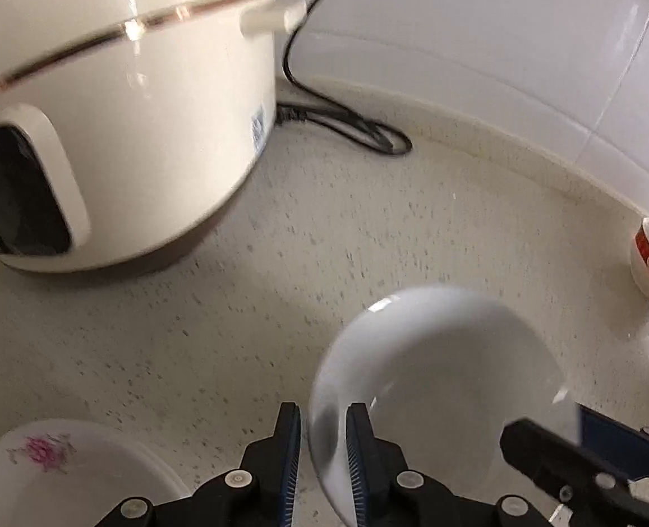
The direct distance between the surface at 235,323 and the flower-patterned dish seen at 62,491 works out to 127 mm.
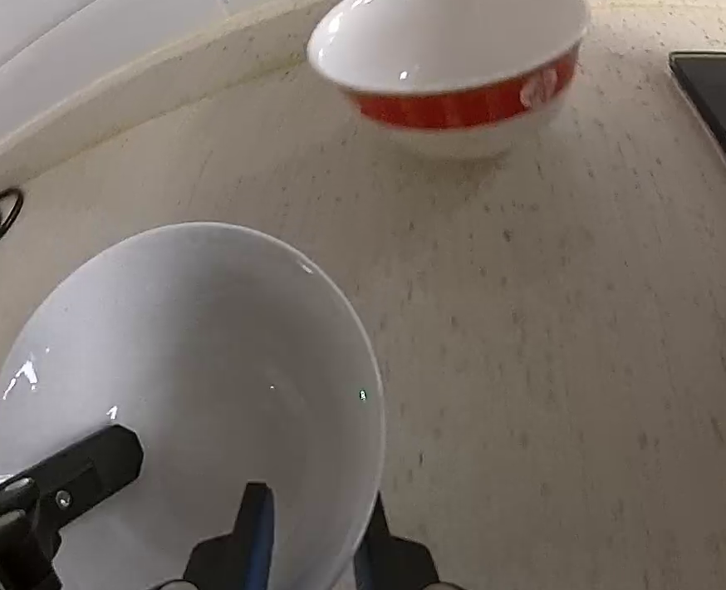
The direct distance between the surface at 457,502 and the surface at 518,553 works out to 21 mm.
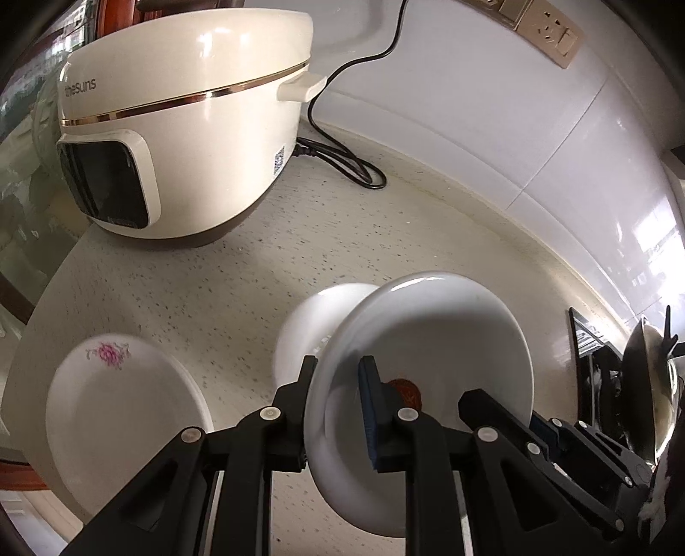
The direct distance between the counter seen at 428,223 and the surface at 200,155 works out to 263 mm.
